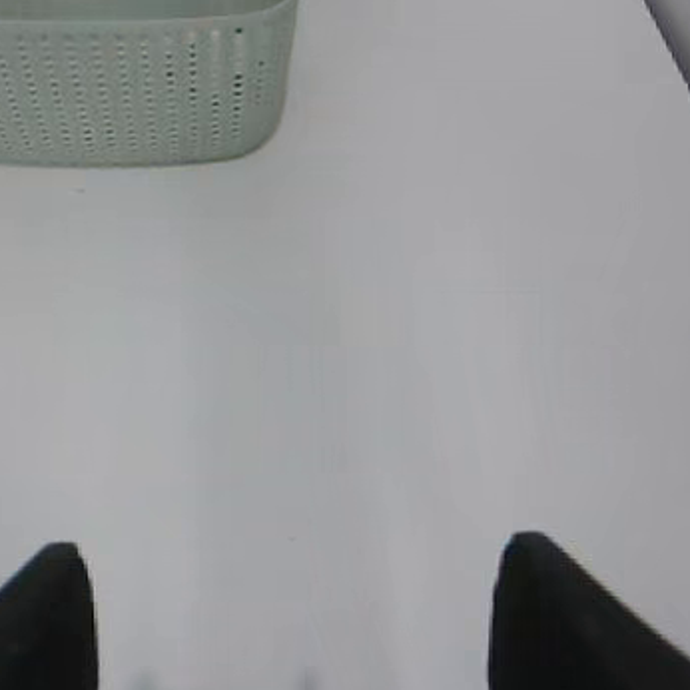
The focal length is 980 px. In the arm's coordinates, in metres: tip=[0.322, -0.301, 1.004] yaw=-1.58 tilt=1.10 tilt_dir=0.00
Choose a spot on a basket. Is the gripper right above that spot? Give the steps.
Basket: pixel (88, 54)
Where the gripper would land: below the image
Gap right in the image: about -0.091 m
Gap up in the image: about 0.355 m
Image right, in the arm's axes = (cos(yaw), sin(yaw)) = (cos(-1.58), sin(-1.58)) = (-0.009, -1.000)
Image up, in the arm's axes = (-sin(yaw), cos(yaw)) = (1.000, -0.009)
Move = gap right * image right + gap up * image up = -0.091 * (-0.009, -1.000) + 0.355 * (1.000, -0.009) = (0.356, 0.088) m
New position = tip + move = (0.322, -0.301) + (0.356, 0.088) = (0.678, -0.213) m
Distance to move = sqrt(0.356^2 + 0.088^2) = 0.367 m
Lined up (within 0.02 m)? 0.367 >= 0.02, so no
